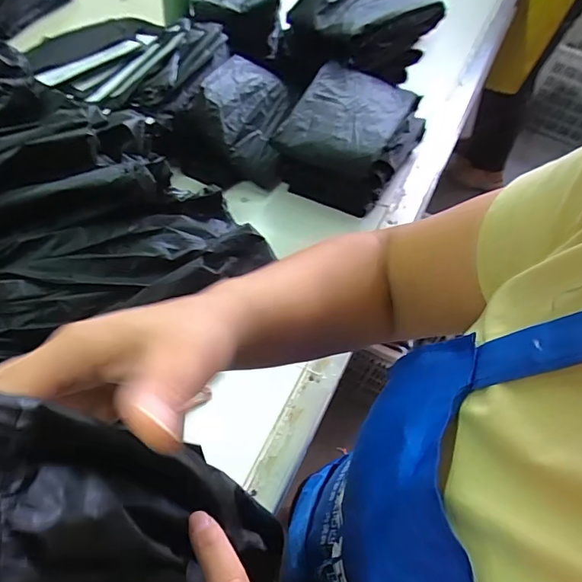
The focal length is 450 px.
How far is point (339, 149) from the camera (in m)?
0.82
